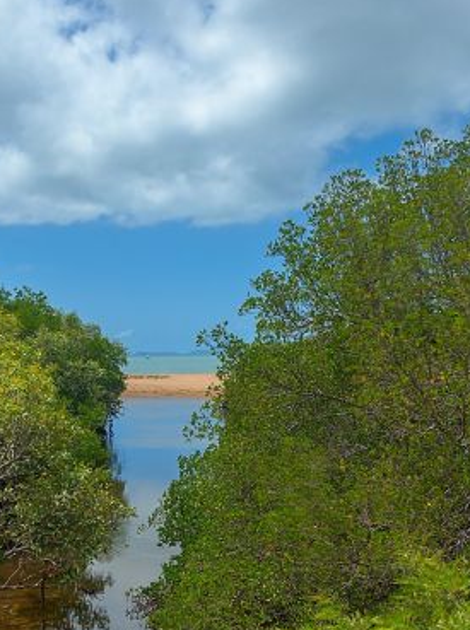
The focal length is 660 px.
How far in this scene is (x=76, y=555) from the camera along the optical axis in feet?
81.2

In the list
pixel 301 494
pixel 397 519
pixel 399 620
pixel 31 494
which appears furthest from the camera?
pixel 31 494

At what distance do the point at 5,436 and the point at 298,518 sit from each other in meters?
14.2

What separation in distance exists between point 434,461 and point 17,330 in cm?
4517

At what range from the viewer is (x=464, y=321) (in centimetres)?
1363

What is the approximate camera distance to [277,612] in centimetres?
1537

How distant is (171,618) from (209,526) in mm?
2726

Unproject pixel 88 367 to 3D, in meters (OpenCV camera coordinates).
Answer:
(-13.42, 4.85, 58.69)

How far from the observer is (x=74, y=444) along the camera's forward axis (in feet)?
107

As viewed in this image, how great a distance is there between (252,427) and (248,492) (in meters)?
2.92

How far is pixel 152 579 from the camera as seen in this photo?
3147cm

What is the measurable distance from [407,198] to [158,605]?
18.4m

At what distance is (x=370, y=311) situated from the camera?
55.5 feet

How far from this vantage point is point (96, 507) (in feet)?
81.7

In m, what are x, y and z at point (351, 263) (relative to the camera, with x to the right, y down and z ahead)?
(3.14, -1.40, 18.47)

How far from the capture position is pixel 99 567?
109 ft

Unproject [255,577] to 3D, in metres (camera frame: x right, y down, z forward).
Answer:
(0.43, 5.88, 14.78)

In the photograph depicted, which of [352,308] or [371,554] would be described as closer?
[371,554]

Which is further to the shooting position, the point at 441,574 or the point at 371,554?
the point at 371,554

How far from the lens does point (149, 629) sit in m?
25.7

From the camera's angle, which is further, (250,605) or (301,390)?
(301,390)

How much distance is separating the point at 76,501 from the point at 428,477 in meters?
15.3

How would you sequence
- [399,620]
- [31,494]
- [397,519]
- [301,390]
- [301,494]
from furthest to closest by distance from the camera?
[31,494], [301,390], [301,494], [397,519], [399,620]
